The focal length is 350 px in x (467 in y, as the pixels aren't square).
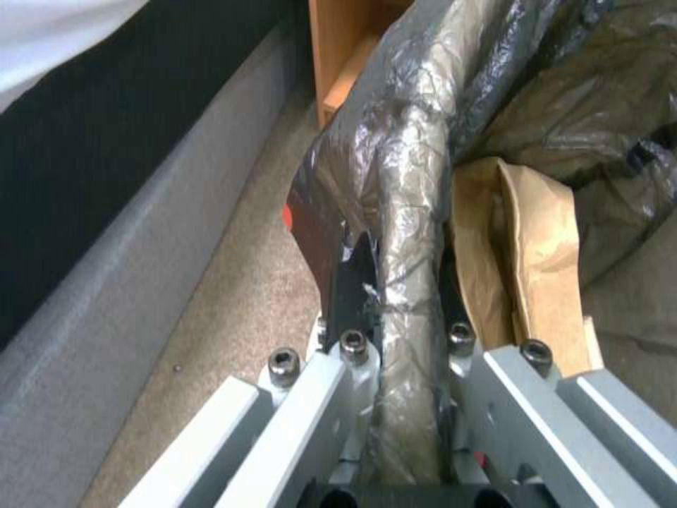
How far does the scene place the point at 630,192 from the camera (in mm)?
211

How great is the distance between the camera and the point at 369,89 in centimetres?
12.6

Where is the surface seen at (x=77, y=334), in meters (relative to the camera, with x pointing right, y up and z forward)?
(-0.267, -0.060, 0.349)

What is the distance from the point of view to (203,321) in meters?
0.510

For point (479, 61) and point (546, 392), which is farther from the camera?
point (479, 61)

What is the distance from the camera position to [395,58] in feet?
0.395

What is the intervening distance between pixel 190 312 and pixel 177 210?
0.126 m

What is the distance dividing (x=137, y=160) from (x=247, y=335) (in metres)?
0.228

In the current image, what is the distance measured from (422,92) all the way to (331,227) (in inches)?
2.25

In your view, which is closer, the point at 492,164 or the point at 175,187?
the point at 492,164

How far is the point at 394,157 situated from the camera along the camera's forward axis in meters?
0.103

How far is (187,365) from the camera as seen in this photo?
481 mm

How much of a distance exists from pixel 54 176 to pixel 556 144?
377mm

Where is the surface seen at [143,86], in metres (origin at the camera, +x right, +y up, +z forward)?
(-0.198, 0.130, 0.347)

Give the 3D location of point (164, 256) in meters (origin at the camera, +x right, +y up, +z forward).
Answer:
(-0.226, 0.000, 0.447)

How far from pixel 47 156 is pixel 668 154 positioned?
0.435 meters

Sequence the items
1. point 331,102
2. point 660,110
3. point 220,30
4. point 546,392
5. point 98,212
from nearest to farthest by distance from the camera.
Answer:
1. point 546,392
2. point 660,110
3. point 98,212
4. point 220,30
5. point 331,102

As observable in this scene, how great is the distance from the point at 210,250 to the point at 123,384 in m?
0.188

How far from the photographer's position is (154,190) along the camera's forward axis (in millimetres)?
405

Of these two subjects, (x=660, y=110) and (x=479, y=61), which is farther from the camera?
(x=660, y=110)

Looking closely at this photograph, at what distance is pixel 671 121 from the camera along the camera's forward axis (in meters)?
0.183

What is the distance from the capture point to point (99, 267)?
0.357 m

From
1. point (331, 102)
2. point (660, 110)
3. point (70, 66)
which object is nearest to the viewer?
point (660, 110)
